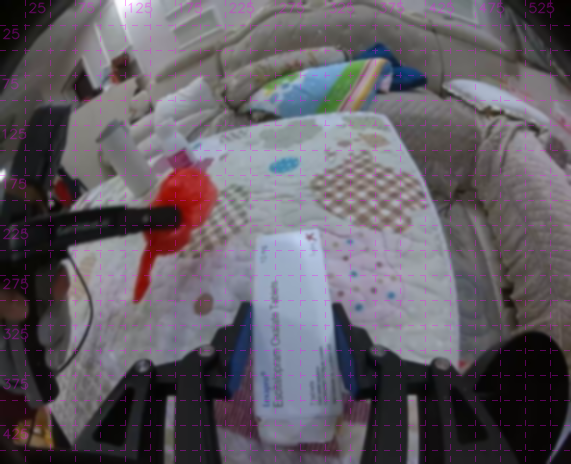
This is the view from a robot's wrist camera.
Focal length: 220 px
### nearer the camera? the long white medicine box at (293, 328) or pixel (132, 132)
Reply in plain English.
Pretty sure it's the long white medicine box at (293, 328).

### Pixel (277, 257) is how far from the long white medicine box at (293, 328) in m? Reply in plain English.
0.044 meters

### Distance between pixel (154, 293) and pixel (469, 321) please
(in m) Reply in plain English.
They're about 0.792 meters apart.

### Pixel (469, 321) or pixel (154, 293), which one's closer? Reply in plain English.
Pixel (154, 293) is in front.

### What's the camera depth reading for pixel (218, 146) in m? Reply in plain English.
That's 0.395 meters.

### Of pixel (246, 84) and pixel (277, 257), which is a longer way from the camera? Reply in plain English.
That's pixel (246, 84).

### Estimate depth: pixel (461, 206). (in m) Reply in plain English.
Close to 0.753 meters.

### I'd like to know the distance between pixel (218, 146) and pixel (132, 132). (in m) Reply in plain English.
My estimate is 1.698 meters.

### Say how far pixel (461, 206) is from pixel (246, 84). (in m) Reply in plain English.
~1.101 meters

